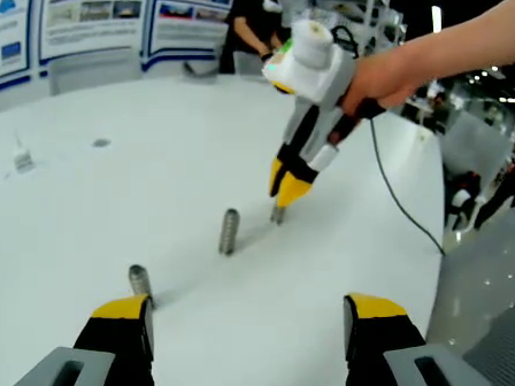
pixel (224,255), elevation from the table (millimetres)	0
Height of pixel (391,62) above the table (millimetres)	226
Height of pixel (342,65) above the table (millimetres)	206
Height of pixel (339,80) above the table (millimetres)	191
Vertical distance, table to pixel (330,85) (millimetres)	184
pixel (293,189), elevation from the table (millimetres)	66
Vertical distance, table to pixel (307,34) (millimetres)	226
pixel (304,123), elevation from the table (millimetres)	129
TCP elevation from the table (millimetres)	96
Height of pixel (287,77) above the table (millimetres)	182
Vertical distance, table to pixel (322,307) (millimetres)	0
